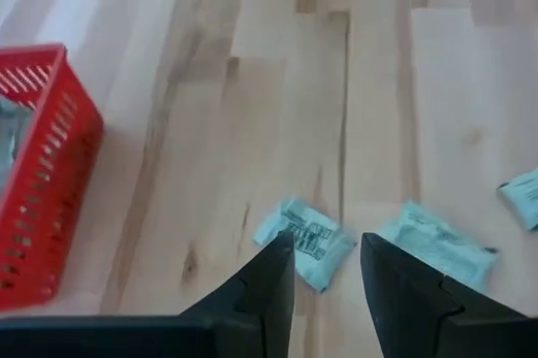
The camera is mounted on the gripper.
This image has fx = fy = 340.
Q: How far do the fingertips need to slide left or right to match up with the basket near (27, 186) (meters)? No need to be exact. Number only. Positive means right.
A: -0.14
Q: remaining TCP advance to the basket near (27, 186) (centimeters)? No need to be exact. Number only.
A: 6
